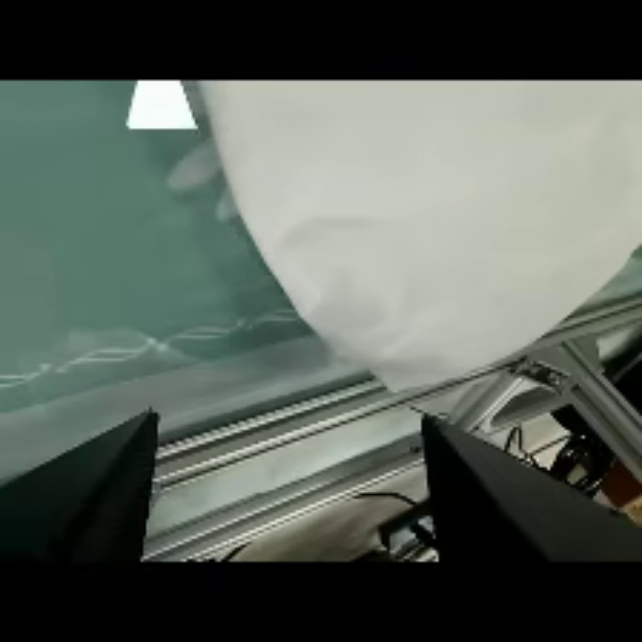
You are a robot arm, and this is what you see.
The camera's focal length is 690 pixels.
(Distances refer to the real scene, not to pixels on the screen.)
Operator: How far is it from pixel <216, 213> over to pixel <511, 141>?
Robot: 0.122 m
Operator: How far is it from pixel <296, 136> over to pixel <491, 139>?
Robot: 0.090 m
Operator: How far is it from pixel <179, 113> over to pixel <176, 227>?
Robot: 0.044 m
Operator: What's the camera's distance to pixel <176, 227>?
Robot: 0.218 m
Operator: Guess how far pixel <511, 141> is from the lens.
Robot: 0.265 m
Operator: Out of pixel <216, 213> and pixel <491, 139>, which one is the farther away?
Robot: pixel <491, 139>
